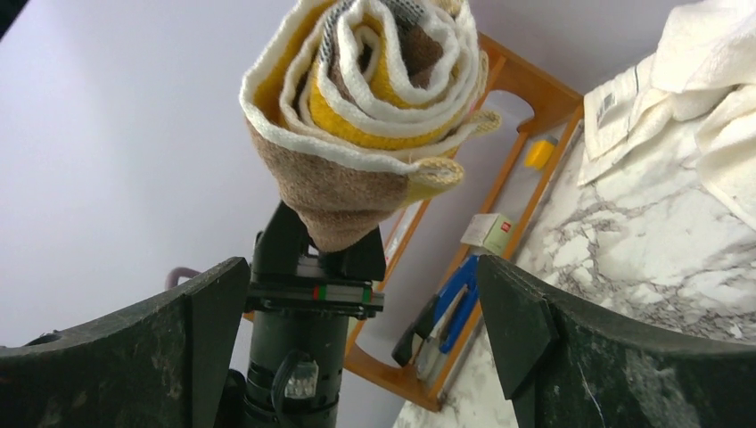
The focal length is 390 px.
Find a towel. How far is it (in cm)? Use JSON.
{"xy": [363, 82], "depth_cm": 10.2}
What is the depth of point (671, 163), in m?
0.362
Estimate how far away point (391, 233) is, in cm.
58.7
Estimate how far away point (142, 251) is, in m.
0.645
